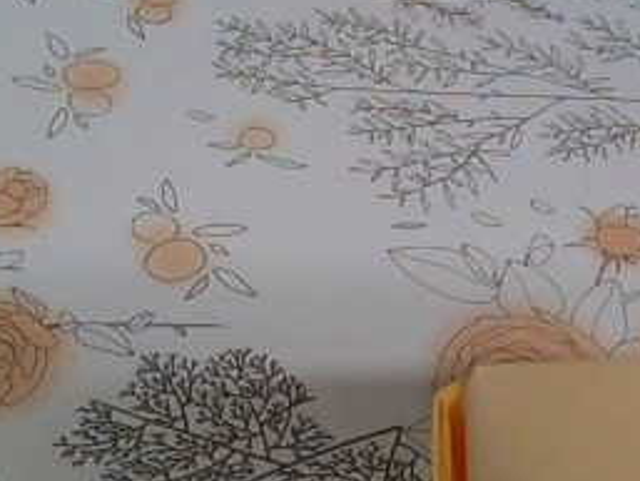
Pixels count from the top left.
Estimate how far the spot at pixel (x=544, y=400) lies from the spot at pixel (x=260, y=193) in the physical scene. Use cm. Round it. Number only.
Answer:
15
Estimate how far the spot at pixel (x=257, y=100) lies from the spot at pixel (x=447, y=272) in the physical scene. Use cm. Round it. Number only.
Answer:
7
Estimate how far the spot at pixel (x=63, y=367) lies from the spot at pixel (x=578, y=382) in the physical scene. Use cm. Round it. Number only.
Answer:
13
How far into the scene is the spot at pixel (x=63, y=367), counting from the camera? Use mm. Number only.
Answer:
188
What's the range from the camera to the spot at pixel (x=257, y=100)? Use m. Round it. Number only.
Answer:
0.25
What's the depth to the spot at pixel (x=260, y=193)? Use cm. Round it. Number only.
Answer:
22
